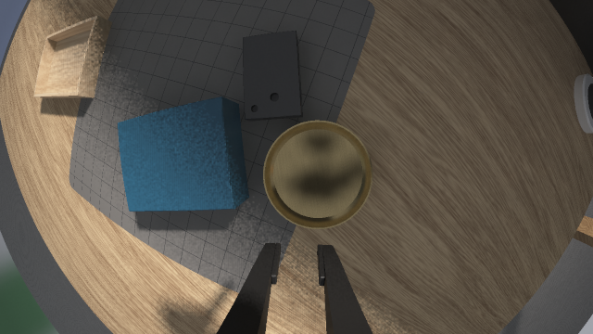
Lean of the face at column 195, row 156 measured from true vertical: 90°
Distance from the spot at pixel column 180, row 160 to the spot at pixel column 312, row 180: 11 centimeters
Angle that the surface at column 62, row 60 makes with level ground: 0°
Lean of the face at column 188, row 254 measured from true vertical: 90°
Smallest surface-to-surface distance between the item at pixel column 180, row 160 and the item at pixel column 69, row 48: 11 centimeters
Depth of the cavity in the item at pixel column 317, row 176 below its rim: 1 centimeter
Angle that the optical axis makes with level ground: 82°
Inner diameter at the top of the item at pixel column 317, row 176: 9 centimeters
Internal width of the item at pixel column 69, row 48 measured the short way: 10 centimeters
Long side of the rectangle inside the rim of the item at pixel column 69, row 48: 17 centimeters
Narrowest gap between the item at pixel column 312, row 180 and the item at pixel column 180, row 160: 2 centimeters
